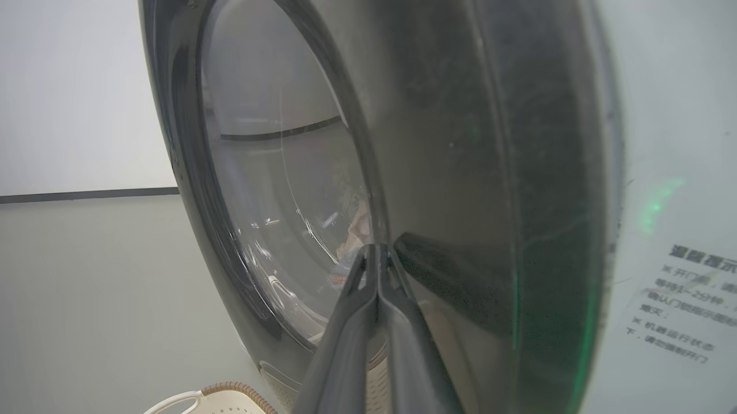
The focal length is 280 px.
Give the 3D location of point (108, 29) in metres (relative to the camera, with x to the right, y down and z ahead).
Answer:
(-1.075, -0.736, 1.097)

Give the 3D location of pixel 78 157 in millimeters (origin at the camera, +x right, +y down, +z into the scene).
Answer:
(-1408, -238, 1302)

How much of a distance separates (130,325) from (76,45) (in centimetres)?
126.9

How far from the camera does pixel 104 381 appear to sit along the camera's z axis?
518 mm

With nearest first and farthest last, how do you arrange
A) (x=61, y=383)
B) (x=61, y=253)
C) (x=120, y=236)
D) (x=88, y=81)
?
(x=61, y=383) → (x=61, y=253) → (x=120, y=236) → (x=88, y=81)

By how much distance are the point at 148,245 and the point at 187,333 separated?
1.719ft

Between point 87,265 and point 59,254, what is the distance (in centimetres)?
16.6

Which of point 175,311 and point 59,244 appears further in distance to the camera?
point 59,244

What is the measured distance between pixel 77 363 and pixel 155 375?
0.602ft

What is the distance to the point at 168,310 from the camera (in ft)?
2.287

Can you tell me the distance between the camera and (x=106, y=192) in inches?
54.70

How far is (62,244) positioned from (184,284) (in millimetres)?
607

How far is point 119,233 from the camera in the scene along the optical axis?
105.9 cm

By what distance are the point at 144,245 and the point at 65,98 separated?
2.878 feet

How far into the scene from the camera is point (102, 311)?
68.7 cm

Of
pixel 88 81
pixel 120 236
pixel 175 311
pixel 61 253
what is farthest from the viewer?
pixel 88 81

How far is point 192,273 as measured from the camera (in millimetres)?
837

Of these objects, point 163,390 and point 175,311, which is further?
point 175,311

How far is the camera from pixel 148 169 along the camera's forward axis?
1.361m

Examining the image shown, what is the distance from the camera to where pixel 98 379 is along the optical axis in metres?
0.520

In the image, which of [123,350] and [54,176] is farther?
[54,176]

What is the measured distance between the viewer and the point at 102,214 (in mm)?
1203

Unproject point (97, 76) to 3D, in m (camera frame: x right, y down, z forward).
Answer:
(-1.184, -0.571, 1.169)
